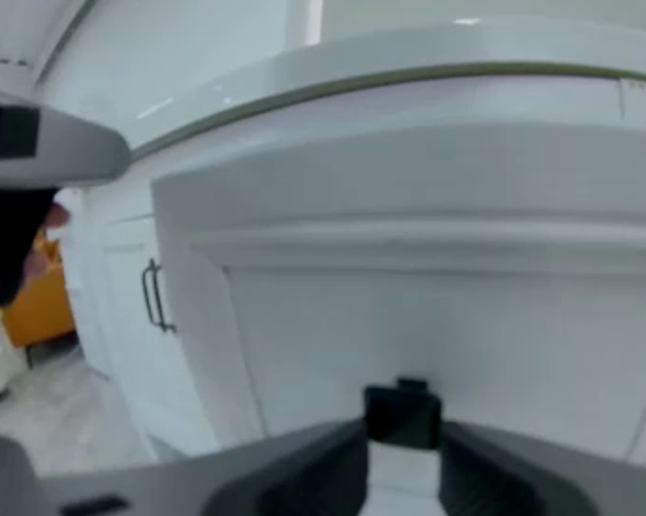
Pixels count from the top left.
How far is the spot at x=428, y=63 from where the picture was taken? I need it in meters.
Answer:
0.209m
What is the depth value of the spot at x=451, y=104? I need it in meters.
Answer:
0.217m
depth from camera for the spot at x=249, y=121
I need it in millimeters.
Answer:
329mm
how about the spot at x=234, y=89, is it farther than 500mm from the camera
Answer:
nope
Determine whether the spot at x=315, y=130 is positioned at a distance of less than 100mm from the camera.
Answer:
nope
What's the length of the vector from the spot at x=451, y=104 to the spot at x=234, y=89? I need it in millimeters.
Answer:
235mm
